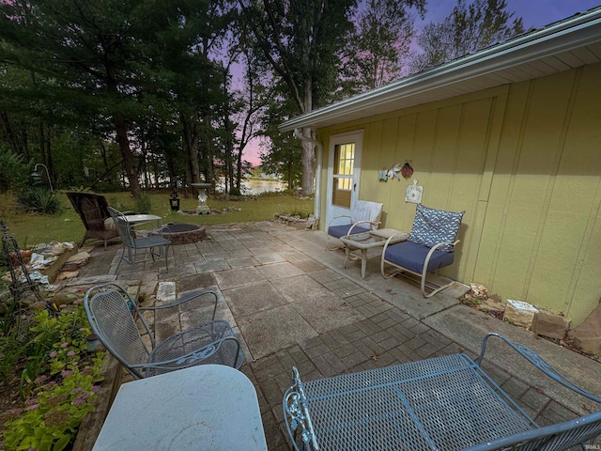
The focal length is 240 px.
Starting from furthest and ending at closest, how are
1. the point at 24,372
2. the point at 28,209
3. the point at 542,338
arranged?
the point at 28,209, the point at 542,338, the point at 24,372

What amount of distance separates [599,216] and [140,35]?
38.5ft

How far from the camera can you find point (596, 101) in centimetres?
209

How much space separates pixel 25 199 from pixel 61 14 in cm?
544

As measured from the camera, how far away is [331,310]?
2531mm

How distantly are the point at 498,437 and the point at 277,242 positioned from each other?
4.15m

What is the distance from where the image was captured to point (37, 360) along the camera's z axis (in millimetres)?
1396

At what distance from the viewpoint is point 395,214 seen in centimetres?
402

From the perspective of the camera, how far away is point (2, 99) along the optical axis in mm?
8016

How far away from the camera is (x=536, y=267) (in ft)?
8.28

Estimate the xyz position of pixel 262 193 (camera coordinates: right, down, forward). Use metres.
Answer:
(-2.35, -2.00, 14.55)

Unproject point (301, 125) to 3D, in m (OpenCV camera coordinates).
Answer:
(0.03, -2.09, 4.91)

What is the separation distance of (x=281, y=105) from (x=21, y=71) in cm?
1277

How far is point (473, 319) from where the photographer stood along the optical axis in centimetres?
243

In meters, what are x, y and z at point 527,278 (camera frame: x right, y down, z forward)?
(2.49, 0.58, 2.59)

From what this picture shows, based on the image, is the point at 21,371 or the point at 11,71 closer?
the point at 21,371

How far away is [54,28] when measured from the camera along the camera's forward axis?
7.10m

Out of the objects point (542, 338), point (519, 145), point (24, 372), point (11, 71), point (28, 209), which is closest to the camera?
point (24, 372)

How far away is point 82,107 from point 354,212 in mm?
11006

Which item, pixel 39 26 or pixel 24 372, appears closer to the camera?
pixel 24 372

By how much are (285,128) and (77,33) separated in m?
8.11

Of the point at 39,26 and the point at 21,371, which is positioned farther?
the point at 39,26

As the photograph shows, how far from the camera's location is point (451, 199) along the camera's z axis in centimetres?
327
